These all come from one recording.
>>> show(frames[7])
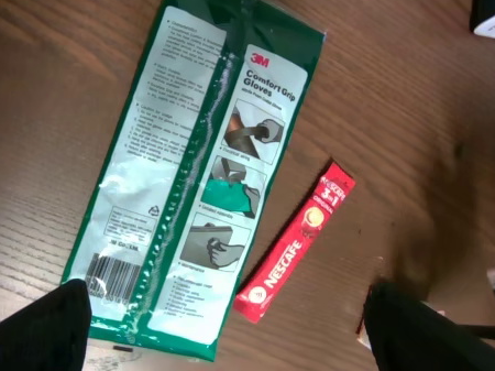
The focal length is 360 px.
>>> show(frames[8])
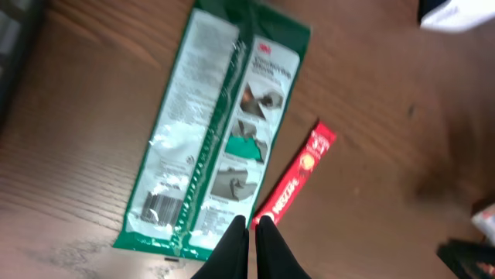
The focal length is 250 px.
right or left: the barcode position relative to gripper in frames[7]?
left
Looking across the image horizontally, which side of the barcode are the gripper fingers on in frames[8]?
right
